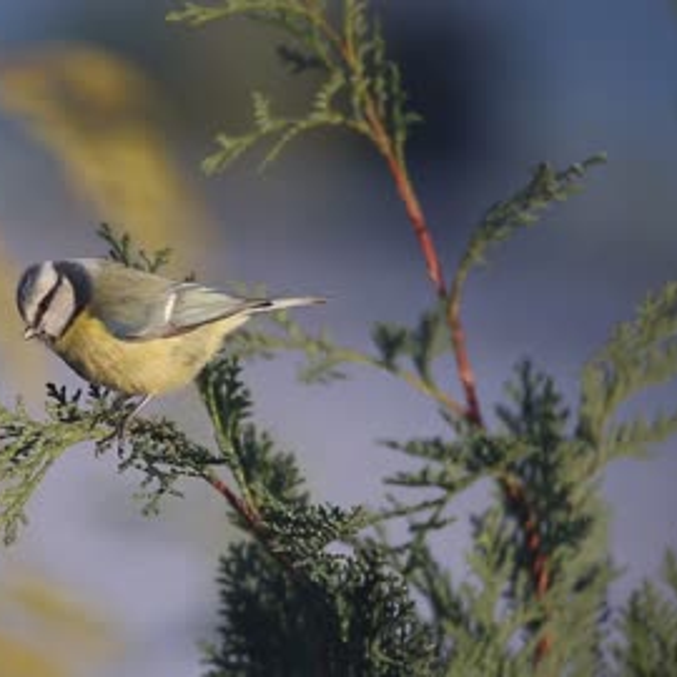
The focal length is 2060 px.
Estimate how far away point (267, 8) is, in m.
0.697
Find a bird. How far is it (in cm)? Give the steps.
Location: (131, 324)
Endpoints: (18, 312), (324, 302)
Apparent size = √((324 - 18)² + (312 - 302)²) = 306 px
Real size ≈ 11.2 cm
Distance from the camera = focal length · real size / apparent size = 2060 · 11.2 / 306 = 75.4 cm
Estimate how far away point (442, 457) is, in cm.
65.1
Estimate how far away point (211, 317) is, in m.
0.743
